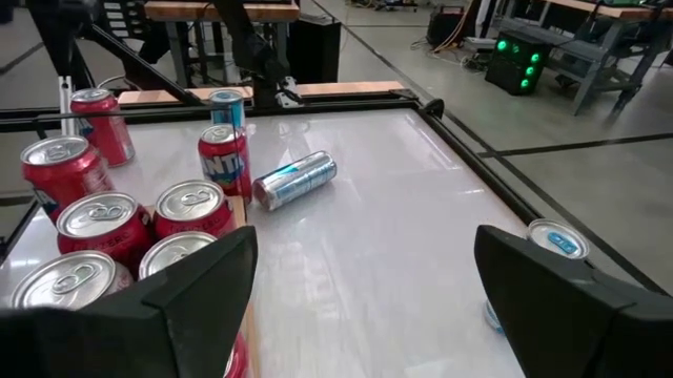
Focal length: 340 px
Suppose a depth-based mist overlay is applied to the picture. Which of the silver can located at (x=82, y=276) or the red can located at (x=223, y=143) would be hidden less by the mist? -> the silver can
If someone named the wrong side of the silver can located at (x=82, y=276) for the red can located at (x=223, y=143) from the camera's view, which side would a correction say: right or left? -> right
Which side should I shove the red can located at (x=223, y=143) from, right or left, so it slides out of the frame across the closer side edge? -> right
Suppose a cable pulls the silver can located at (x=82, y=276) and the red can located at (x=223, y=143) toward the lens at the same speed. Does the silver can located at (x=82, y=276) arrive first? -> yes
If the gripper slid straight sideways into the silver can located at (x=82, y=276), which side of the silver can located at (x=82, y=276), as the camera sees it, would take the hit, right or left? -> right
